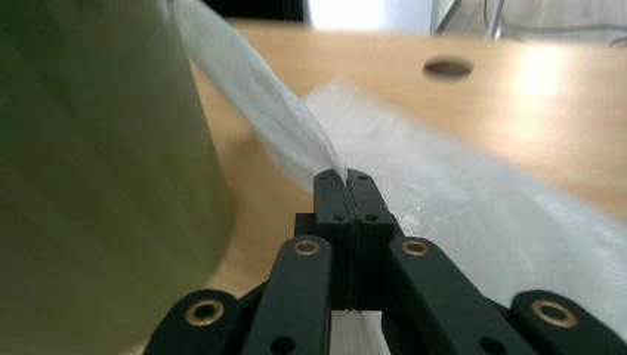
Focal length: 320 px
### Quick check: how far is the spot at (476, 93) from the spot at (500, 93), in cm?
Just about 2.0 centimetres.

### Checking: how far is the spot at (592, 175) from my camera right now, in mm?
It's roughly 214 millimetres from the lens.

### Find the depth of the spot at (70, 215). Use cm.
Roughly 11.4 centimetres from the viewpoint.

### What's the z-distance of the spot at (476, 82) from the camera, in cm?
It's 31.3 centimetres away.

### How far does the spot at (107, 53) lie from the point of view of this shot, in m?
Approximately 0.105 metres.

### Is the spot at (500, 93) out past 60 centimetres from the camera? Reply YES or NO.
NO

